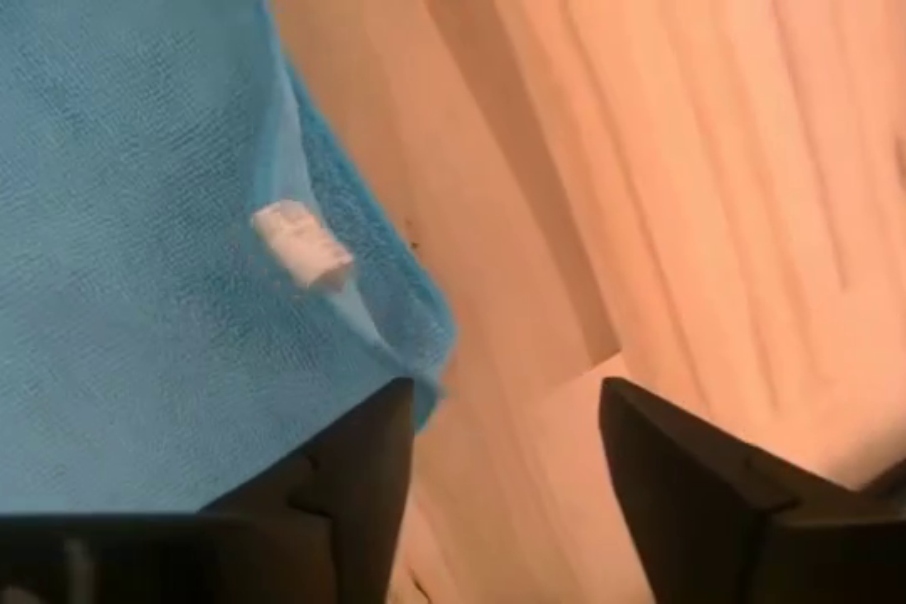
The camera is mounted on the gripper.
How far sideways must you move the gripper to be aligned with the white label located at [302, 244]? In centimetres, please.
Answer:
left: 5.8cm
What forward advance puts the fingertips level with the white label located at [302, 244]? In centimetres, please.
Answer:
5.8cm
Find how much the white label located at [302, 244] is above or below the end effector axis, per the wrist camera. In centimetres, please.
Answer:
up: 1.7cm
